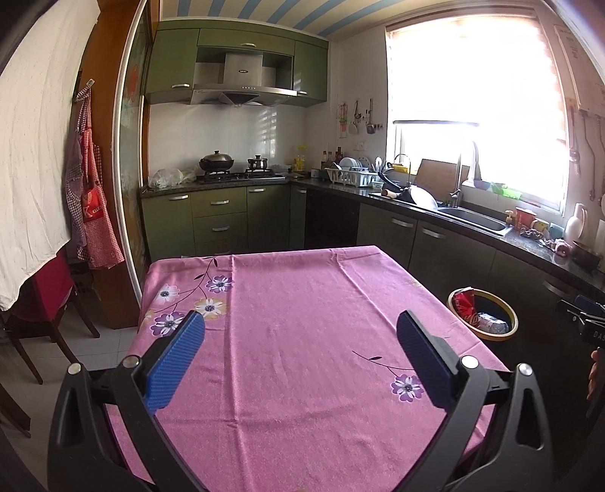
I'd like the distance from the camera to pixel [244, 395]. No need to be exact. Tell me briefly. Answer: Pixel [244, 395] sits 24 cm from the camera.
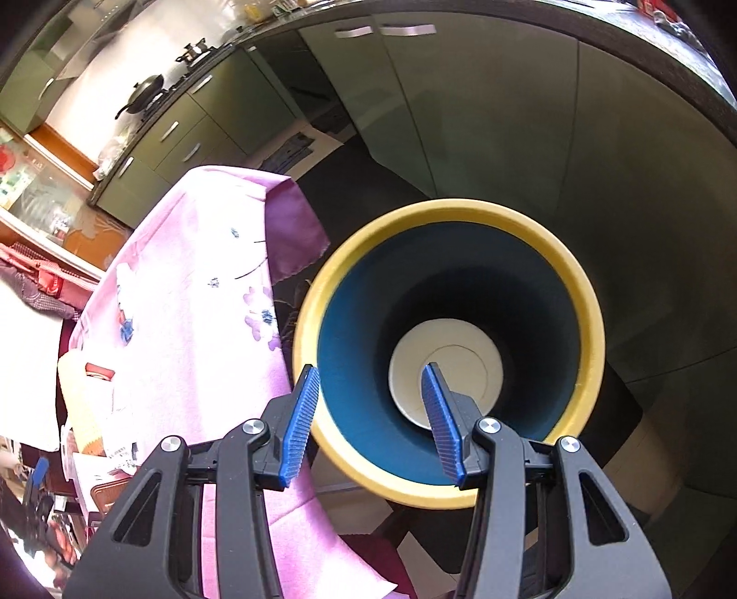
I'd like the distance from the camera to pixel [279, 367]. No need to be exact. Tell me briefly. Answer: Pixel [279, 367] sits 25 cm from the camera.
